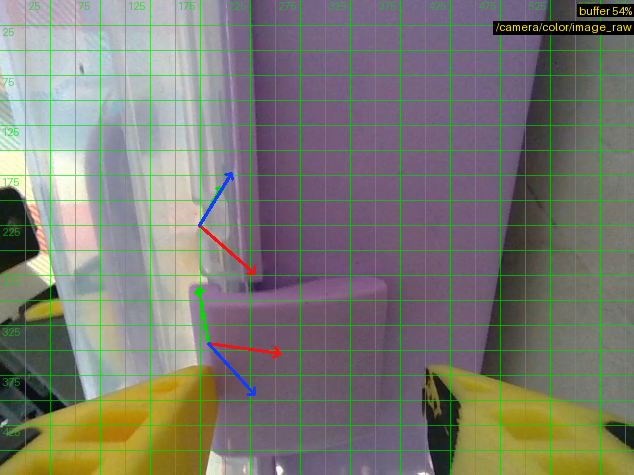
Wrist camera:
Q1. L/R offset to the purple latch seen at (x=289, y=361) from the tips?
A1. 0.7 centimetres left

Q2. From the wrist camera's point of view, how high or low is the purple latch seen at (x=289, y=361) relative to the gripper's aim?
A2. 0.7 centimetres up

